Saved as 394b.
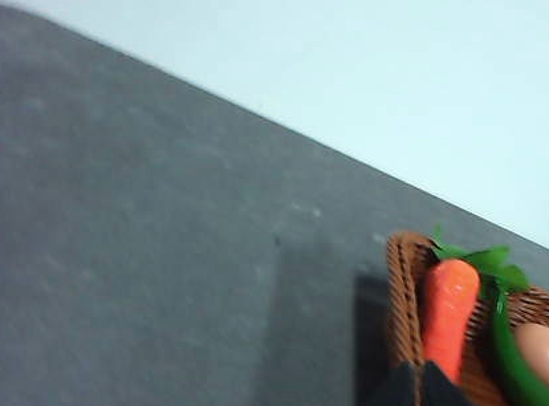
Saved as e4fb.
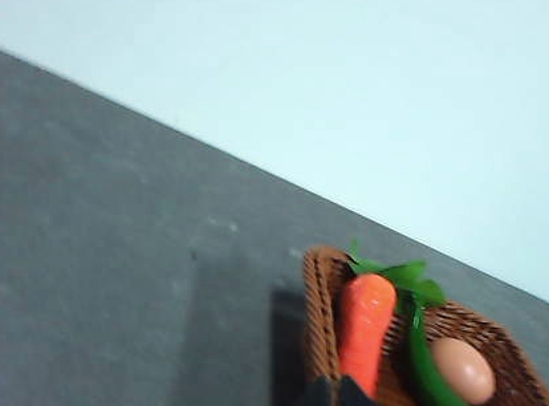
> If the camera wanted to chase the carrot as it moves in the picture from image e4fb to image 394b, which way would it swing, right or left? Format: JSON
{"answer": "right"}
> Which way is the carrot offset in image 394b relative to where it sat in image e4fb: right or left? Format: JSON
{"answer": "right"}
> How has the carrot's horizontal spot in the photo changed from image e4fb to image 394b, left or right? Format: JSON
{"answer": "right"}
